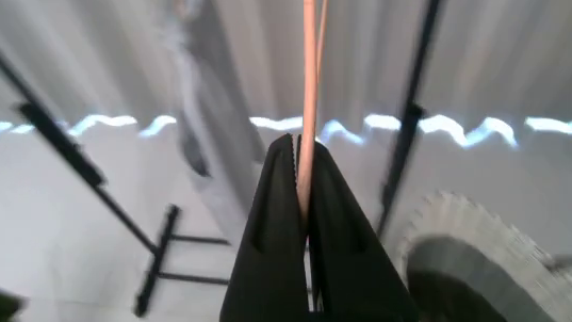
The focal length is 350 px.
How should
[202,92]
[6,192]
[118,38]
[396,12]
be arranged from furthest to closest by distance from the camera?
[6,192]
[118,38]
[396,12]
[202,92]

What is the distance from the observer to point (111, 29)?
1244 mm

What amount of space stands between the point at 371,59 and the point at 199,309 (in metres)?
1.025

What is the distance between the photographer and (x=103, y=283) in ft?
3.898

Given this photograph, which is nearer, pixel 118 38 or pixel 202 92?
pixel 202 92

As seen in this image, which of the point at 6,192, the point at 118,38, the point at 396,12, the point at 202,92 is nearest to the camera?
the point at 202,92

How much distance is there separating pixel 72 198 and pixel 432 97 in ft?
5.021

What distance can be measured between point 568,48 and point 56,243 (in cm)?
190.9

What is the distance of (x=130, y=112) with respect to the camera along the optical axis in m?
1.500

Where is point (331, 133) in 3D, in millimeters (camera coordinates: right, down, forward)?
(197, -119, 1521)

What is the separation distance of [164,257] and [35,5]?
39.29 inches

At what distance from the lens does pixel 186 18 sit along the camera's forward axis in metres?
0.353

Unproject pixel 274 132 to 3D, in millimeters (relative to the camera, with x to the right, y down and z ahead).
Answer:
(-53, -125, 1535)

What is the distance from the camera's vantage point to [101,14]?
1.194 metres

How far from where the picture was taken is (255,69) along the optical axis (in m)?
1.355

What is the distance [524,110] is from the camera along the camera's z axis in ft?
4.406

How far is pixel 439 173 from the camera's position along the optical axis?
135.6 centimetres

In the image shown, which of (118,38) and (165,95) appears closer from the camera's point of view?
(118,38)

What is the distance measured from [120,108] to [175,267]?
0.805 metres

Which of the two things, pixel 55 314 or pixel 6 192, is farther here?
pixel 6 192

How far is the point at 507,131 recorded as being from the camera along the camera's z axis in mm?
1426

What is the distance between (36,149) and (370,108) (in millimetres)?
1575

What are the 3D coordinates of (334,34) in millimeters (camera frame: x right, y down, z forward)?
(164, -426, 1172)
